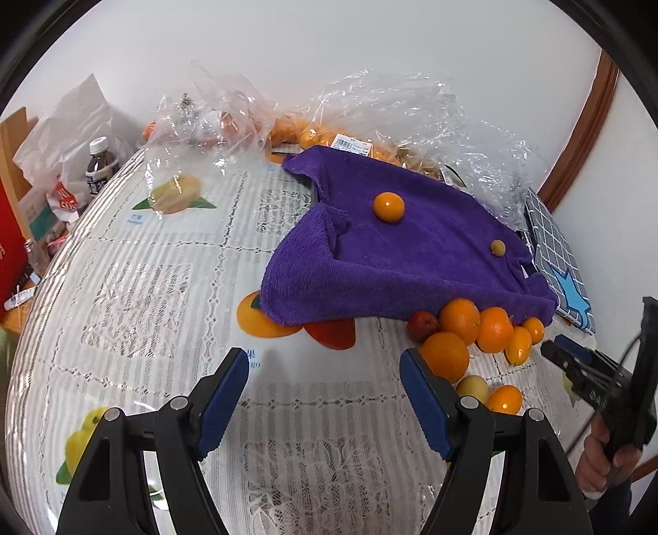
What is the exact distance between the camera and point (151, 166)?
182 mm

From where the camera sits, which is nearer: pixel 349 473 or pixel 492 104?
pixel 349 473

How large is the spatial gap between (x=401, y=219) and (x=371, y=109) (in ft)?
0.744

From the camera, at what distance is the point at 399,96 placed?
1.089 ft

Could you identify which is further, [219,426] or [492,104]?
[492,104]

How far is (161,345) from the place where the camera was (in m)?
0.131

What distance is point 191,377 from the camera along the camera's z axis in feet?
0.415

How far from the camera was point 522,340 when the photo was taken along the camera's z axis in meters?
0.189

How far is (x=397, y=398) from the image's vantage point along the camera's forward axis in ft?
0.502

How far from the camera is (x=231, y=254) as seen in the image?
190 mm

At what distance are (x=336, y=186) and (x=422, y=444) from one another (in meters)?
0.273

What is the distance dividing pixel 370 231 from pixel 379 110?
0.265 metres

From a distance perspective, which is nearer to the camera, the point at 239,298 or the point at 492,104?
the point at 239,298

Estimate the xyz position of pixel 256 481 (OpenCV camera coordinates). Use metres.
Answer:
(-0.037, 0.103, 0.100)

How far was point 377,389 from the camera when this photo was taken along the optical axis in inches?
6.07

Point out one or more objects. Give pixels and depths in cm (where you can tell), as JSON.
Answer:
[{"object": "blue star", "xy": [571, 294]}, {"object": "bottle", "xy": [99, 167]}, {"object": "orange", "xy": [445, 356], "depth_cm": 15.3}, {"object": "small yellow-green fruit", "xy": [498, 248], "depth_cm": 30.2}, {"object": "purple towel", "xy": [395, 251], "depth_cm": 24.0}]

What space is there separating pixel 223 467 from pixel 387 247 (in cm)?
22.5

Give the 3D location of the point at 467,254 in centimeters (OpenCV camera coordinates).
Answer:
(18.1, -4.0, 28.5)
